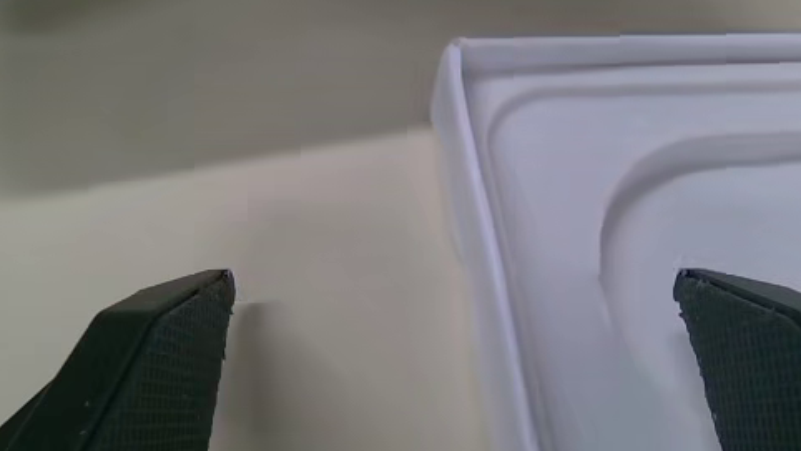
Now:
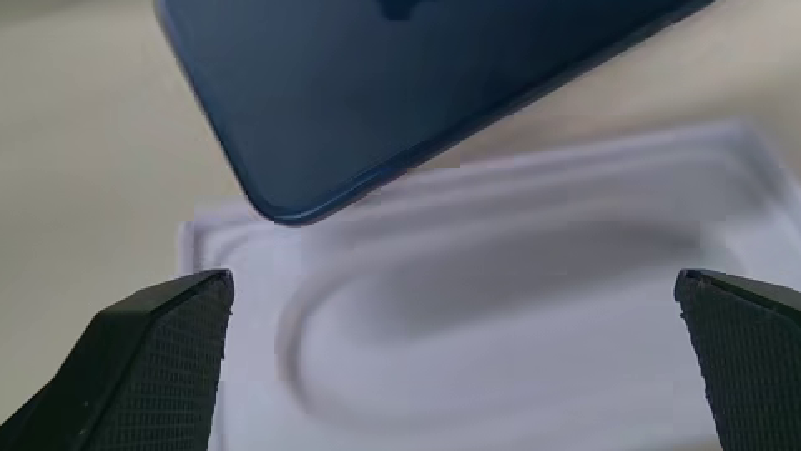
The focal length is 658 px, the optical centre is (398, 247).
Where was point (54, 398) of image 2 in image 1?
on the gripper
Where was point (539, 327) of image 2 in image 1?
out of view
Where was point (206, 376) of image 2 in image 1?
on the gripper
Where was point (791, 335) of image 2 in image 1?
on the gripper
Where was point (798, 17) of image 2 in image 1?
out of view
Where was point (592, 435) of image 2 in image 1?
out of view
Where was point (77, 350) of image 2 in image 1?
on the gripper
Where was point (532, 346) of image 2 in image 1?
out of view
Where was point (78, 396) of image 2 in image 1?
on the gripper
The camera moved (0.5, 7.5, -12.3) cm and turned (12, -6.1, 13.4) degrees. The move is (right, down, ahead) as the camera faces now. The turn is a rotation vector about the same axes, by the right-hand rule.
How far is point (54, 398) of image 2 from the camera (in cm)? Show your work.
In image 1: it moves with the camera, so can't triangulate
Depth by eye ≈ 6.5 cm
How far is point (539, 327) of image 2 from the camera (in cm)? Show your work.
In image 1: out of view, so can't triangulate
Depth by eye ≈ 17.7 cm
